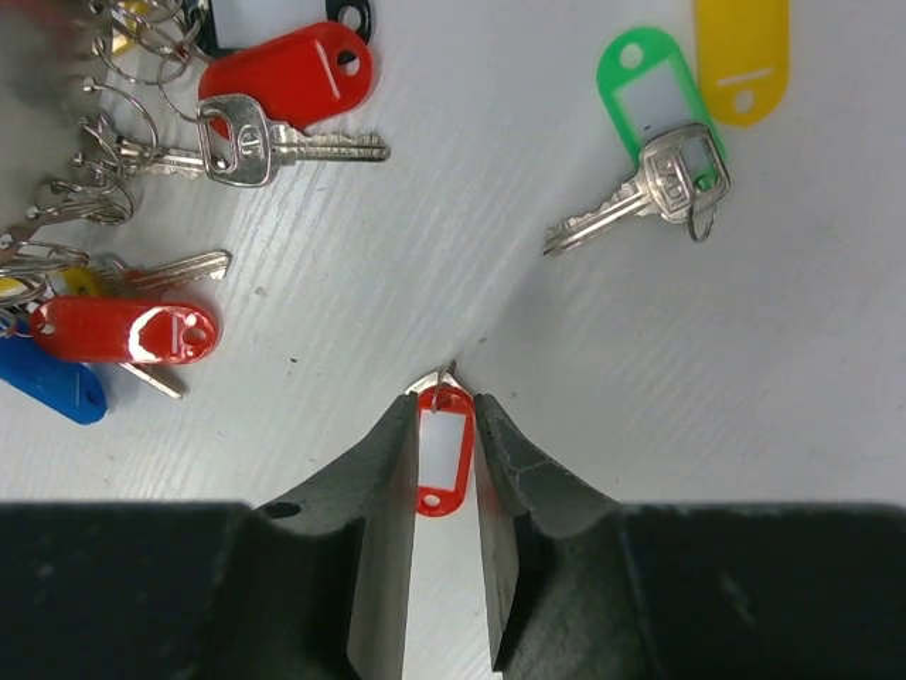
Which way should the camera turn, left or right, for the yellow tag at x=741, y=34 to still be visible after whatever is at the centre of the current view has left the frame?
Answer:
right
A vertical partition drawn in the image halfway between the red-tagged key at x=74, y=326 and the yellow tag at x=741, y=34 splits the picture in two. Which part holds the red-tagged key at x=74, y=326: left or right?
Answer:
left
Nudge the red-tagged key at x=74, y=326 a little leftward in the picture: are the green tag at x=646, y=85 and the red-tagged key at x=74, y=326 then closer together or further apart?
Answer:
further apart
